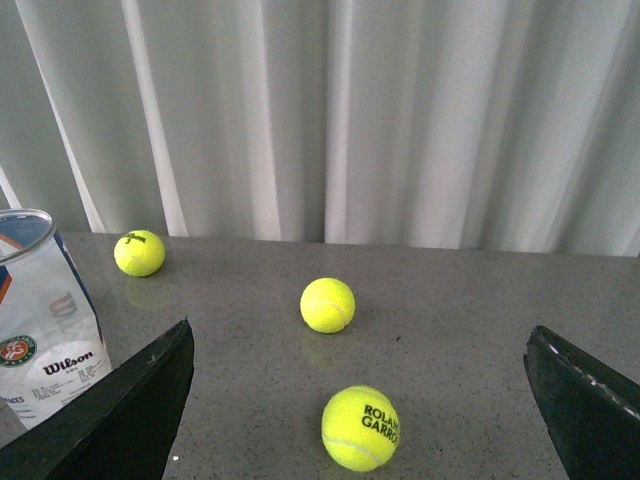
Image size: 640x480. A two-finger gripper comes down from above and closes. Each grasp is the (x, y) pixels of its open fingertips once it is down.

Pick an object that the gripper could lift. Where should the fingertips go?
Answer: [[296, 302], [360, 314]]

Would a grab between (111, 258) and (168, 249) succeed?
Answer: Yes

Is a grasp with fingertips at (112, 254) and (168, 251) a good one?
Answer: Yes

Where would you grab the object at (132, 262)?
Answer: [[110, 258], [169, 249]]

